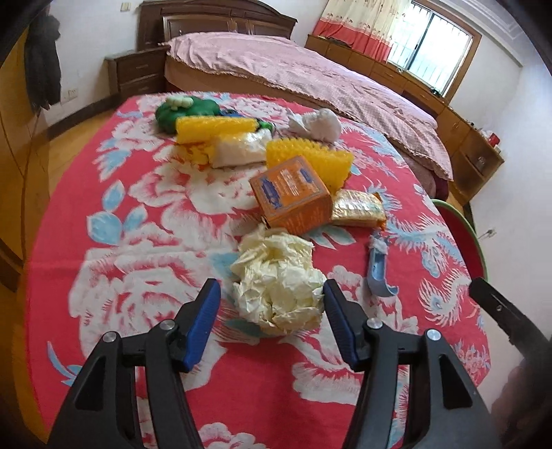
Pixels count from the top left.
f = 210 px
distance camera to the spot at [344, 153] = 7.2 in
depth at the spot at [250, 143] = 8.3 in
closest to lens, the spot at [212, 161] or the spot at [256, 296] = The spot at [256, 296]
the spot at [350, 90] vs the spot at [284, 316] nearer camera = The spot at [284, 316]
